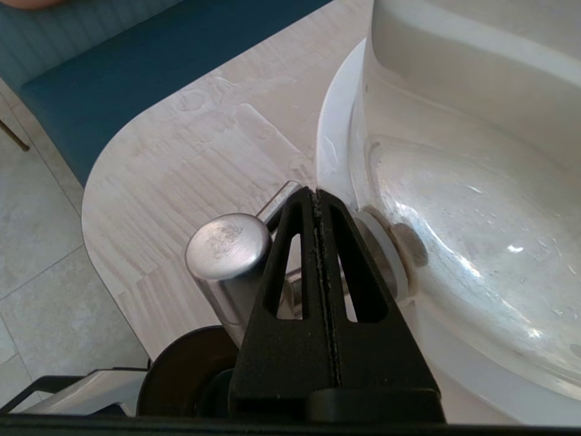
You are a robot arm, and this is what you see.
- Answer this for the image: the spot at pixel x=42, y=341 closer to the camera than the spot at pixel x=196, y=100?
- no
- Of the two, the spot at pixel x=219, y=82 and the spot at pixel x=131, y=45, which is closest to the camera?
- the spot at pixel x=219, y=82
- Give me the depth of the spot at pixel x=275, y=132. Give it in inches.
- 18.0 inches
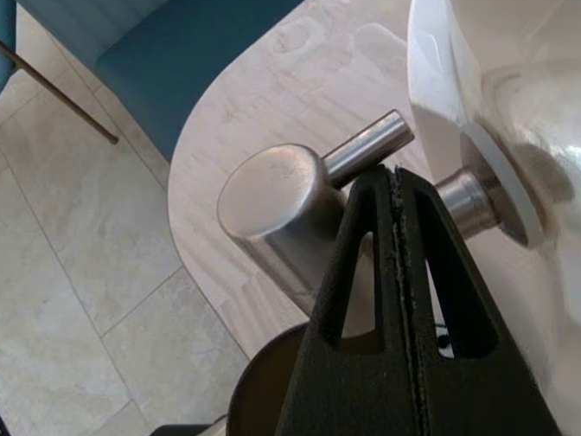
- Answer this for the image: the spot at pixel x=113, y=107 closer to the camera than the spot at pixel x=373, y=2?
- no
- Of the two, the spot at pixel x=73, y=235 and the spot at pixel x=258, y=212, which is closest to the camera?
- the spot at pixel x=258, y=212
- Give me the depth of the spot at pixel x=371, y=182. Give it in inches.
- 4.5 inches
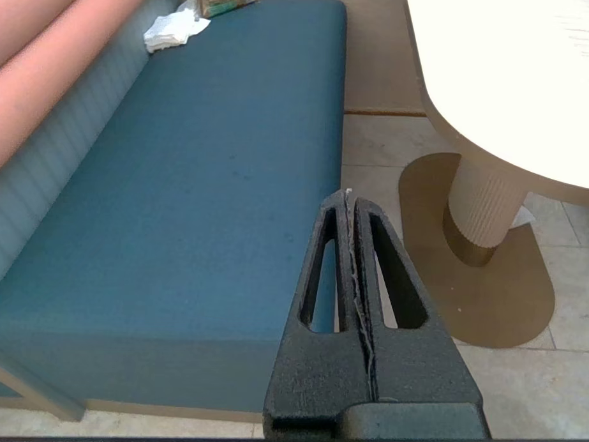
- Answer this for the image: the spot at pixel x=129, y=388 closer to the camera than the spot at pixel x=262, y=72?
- yes
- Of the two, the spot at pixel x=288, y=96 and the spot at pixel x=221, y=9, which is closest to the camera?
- the spot at pixel x=288, y=96
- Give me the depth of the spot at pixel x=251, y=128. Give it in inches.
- 34.8 inches
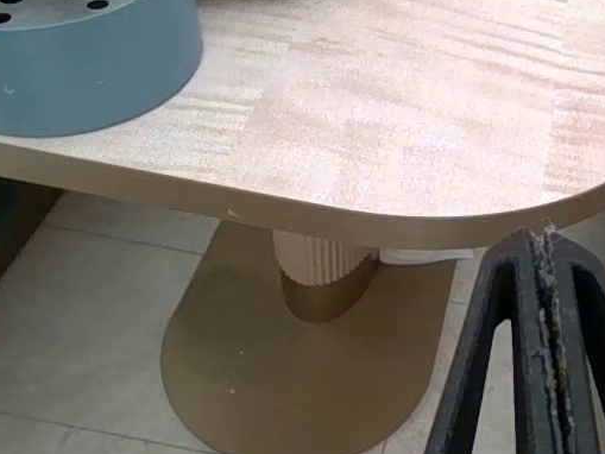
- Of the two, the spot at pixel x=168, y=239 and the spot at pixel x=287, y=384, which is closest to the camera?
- the spot at pixel x=287, y=384
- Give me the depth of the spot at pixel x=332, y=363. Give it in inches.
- 44.9 inches
